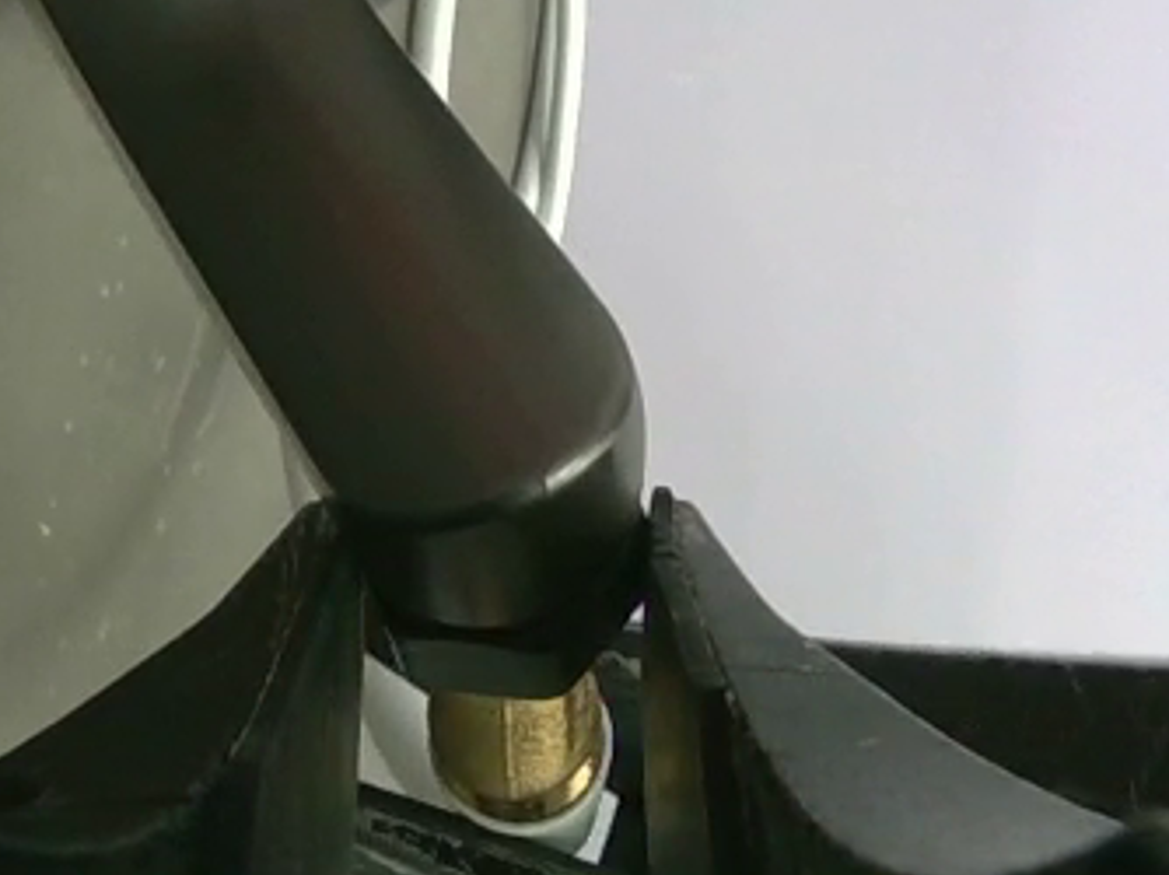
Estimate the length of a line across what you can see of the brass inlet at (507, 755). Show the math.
Physical size: about 2.1 cm
Edge pixels: (435, 764), (606, 744)
Apparent size = sqrt((606 - 435)^2 + (764 - 744)^2) = 172 px
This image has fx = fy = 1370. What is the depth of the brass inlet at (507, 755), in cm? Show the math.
Depth = focal length * physical size / apparent size = 1370 * 2.1 / 172 = 16.7 cm
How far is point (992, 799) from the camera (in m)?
0.07
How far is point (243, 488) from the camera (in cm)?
39.2
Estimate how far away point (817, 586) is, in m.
0.75
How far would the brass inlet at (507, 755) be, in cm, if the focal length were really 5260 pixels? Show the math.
Depth = focal length * physical size / apparent size = 5260 * 2.1 / 172 = 64.2 cm
